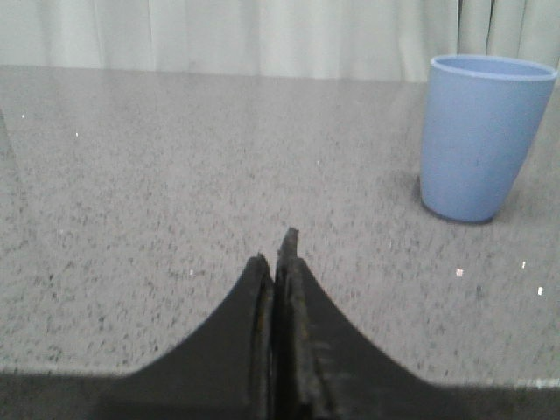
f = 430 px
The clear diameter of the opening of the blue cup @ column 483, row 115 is 2.9 inches.
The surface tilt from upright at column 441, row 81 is 5 degrees.
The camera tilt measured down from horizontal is 29 degrees.
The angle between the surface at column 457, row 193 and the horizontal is 82 degrees.
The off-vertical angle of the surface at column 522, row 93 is 5 degrees.
